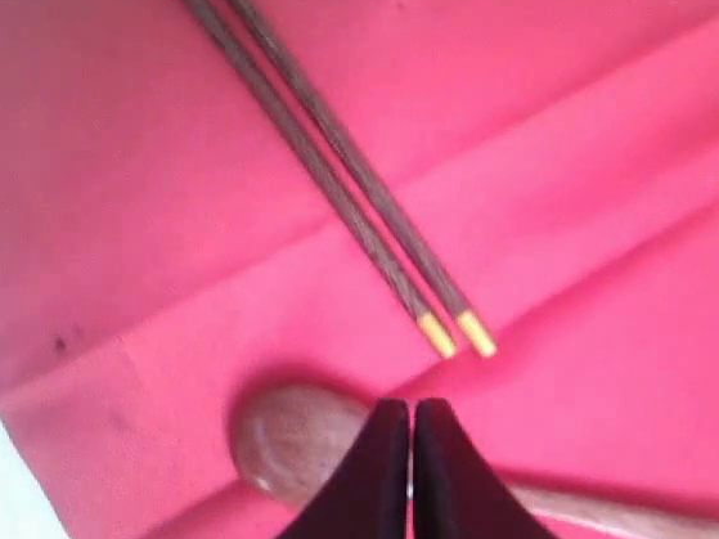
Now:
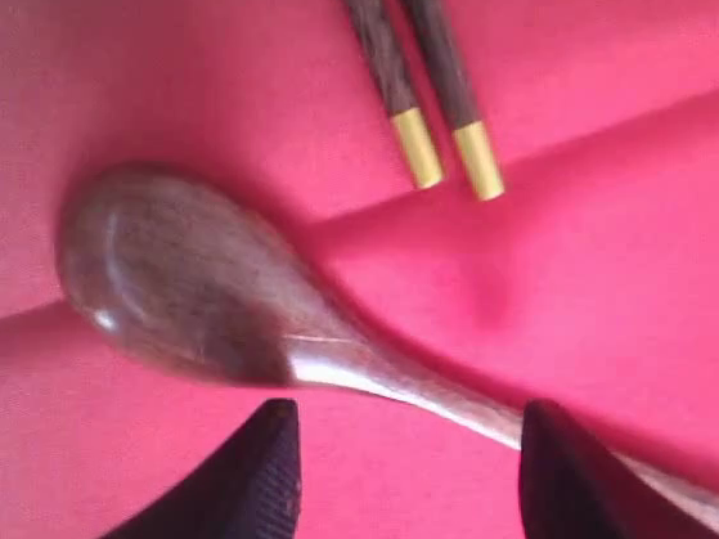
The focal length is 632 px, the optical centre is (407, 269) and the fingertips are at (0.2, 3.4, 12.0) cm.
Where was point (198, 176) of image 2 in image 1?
[307, 382]
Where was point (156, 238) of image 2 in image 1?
[290, 425]
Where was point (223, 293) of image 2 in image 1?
[337, 450]
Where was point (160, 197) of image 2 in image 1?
[288, 400]
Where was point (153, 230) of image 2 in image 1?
[288, 421]
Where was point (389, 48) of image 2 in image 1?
[406, 284]
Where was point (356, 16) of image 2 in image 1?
[384, 272]
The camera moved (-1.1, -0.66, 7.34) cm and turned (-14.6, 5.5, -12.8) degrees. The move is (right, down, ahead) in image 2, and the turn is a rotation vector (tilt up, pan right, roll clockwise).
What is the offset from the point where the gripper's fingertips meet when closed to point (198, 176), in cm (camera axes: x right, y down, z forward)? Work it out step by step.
Match in image 1: (307, 382)
Lens distortion: small
Without the rotation = (307, 382) rotated by (14.6, -5.5, 12.8) degrees = (240, 189)
Parallax in x = 240 - 198 = 42 px
Pixels from centre = 240 - 407 = -167 px
Depth = (focal length * move right - pixels from centre * move ahead) / parallax = (632 * (-1.1) - (-167) * 7.34) / 42 = (-695.2 - (-1225.78)) / 42 = 530.58 / 42 = 12.6 cm
Right of the camera = (x - centre x) * depth / focal length = (198 - 407) * 12.6 / 632 = -4.2 cm
Down from the camera = (y - centre y) * depth / focal length = (176 - 269) * 12.6 / 632 = -1.9 cm
Offset = (right, down, depth) - fingertips = (-4.2, -1.9, 12.6) - (0.2, 3.4, 12.0) = (-4.4, -5.3, 0.6) cm
Is that point where the fingertips would close? no
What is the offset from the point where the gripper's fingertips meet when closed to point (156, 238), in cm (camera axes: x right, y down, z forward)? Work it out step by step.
Match in image 1: (290, 425)
Lens distortion: small
Without the rotation = (290, 425) rotated by (14.6, -5.5, 12.8) degrees = (216, 227)
Parallax in x = 216 - 156 = 60 px
Pixels from centre = 216 - 407 = -191 px
Depth = (focal length * move right - pixels from centre * move ahead) / parallax = (632 * (-1.1) - (-191) * 7.34) / 60 = (-695.2 - (-1401.94)) / 60 = 706.74 / 60 = 11.8 cm
Right of the camera = (x - centre x) * depth / focal length = (156 - 407) * 11.8 / 632 = -4.7 cm
Down from the camera = (y - centre y) * depth / focal length = (238 - 269) * 11.8 / 632 = -0.6 cm
Offset = (right, down, depth) - fingertips = (-4.7, -0.6, 11.8) - (0.2, 3.4, 12.0) = (-4.9, -4.0, -0.2) cm
Is that point where the fingertips would close? no
